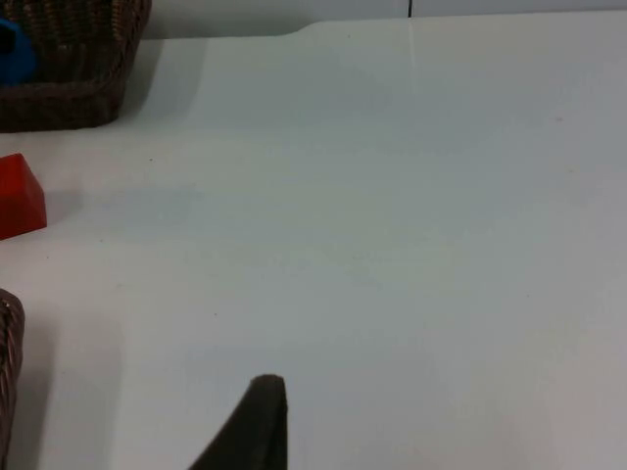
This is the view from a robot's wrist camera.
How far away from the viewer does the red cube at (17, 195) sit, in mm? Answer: 500 mm
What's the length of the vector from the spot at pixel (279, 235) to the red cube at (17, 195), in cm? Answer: 21.9 cm
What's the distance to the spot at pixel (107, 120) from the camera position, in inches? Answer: 24.4 in
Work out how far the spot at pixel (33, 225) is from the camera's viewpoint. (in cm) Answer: 53.1 cm
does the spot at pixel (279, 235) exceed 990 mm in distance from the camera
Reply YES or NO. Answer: NO
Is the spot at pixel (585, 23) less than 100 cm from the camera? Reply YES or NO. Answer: YES
